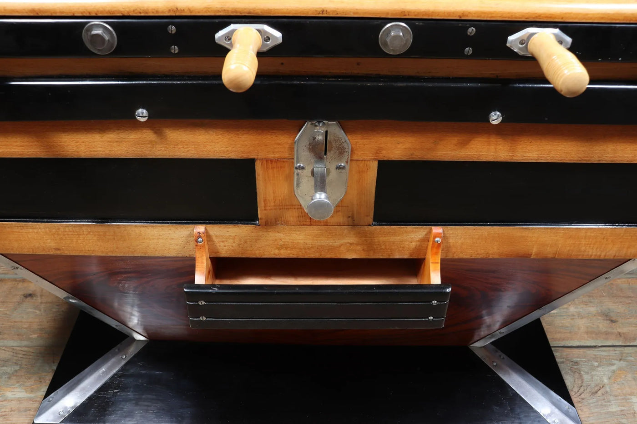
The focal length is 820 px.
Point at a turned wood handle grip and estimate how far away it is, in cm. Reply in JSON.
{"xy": [558, 65], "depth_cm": 89.5}
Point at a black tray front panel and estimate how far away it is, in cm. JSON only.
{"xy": [317, 306], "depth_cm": 116.4}
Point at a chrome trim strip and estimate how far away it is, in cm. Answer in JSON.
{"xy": [85, 383], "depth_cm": 141.3}
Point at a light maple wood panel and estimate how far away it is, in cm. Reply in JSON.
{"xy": [290, 207], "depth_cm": 112.9}
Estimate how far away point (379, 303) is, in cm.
116.1
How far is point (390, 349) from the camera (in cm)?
148.8
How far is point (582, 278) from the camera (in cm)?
128.7
